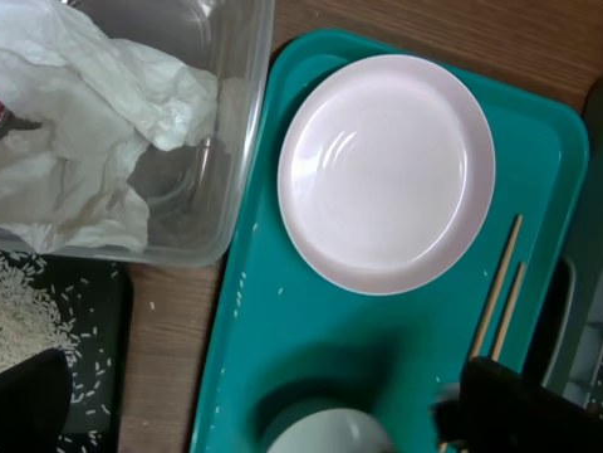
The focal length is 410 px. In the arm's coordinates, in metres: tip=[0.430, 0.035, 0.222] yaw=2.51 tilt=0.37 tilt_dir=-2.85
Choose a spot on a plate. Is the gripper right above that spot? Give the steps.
Plate: at (387, 164)
Spot straight below the gripper: (210, 254)
Error right in the picture ≈ 0.153 m
Error up in the picture ≈ 0.049 m
Picture right, in the arm's axes = (cos(yaw), sin(yaw)) = (cos(2.51), sin(2.51)) = (-0.807, 0.590)
Picture up, in the arm's axes = (-sin(yaw), cos(yaw)) = (-0.590, -0.807)
Move = error right * picture right + error up * picture up = 0.153 * (-0.807, 0.590) + 0.049 * (-0.590, -0.807) = (-0.152, 0.051) m
Goal = tip + move = (0.430, 0.035) + (-0.152, 0.051) = (0.278, 0.086) m
Distance to move = sqrt((-0.152)^2 + 0.051^2) = 0.160 m
Lined up (within 0.02 m)? 0.160 >= 0.02, so no
